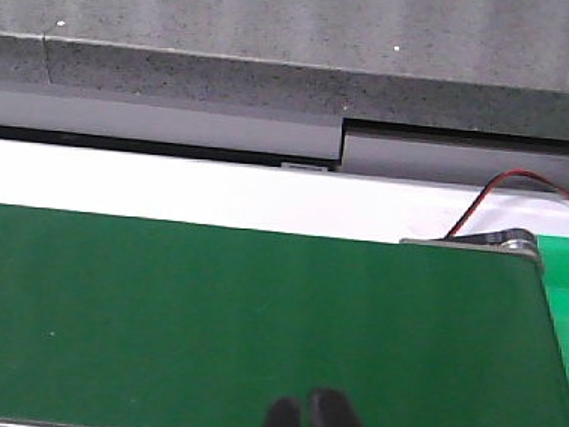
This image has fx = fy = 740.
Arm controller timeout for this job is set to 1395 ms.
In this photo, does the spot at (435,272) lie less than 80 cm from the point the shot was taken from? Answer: yes
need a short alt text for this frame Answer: A flat dark green surface in front of a white strip and a speckled grey ledge, with a red and black wire at right.
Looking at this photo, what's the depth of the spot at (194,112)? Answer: 58.4 cm
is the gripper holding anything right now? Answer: No, nothing is visibly held; there are just dark blurry shapes at the bottom edge.
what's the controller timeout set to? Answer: 1395 ms
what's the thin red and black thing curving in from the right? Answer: It looks like a red and black wire or cable.
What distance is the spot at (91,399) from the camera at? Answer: 31.2 cm
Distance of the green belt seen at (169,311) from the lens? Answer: 35.9 cm
